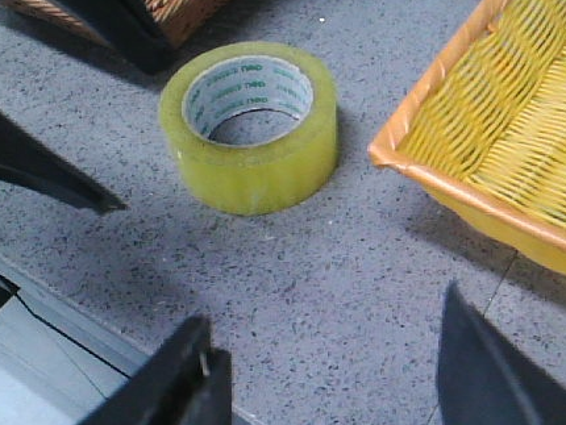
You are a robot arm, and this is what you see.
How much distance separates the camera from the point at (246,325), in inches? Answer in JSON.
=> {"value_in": 14.2}
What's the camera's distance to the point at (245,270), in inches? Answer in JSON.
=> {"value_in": 15.1}
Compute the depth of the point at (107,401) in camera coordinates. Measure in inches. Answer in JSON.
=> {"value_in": 3.4}
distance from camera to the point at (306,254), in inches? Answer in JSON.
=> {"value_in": 15.1}
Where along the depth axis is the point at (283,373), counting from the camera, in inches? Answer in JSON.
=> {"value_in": 13.5}
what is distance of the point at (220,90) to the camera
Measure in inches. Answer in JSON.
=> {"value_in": 17.1}
